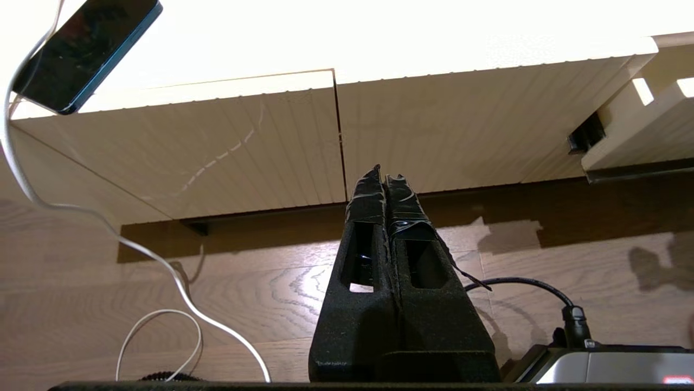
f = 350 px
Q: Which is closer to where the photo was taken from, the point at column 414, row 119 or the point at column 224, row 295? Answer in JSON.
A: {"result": "point at column 414, row 119"}
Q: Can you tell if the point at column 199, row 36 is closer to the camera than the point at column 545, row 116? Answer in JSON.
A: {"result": true}
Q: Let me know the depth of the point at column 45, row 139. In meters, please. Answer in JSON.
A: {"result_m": 0.352}
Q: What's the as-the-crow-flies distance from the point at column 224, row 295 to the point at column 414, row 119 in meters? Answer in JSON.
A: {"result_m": 0.536}
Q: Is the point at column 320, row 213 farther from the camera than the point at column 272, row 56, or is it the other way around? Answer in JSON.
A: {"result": "point at column 320, row 213"}
